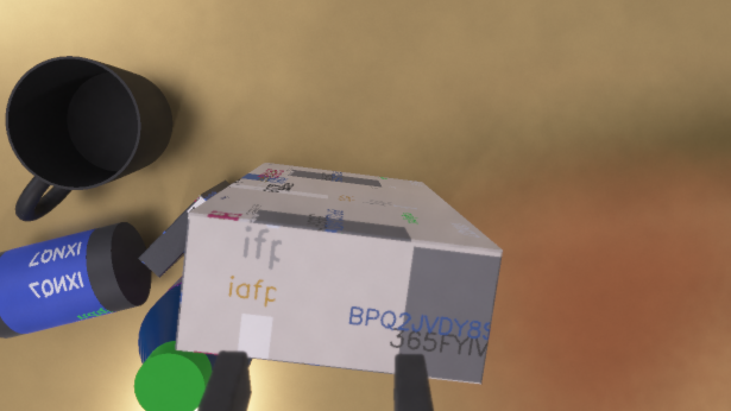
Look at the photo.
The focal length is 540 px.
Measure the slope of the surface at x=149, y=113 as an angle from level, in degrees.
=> 88°
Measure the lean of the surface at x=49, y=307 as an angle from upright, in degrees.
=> 70°
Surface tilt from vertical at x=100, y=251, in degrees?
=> 54°
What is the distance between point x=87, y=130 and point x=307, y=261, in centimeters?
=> 24 centimetres
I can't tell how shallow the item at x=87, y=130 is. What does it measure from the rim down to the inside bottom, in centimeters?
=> 6 centimetres
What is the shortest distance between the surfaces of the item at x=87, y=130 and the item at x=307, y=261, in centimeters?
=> 6 centimetres
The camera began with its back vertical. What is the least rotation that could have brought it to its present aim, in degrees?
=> 80°
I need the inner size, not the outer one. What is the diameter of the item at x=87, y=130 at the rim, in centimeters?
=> 7 centimetres
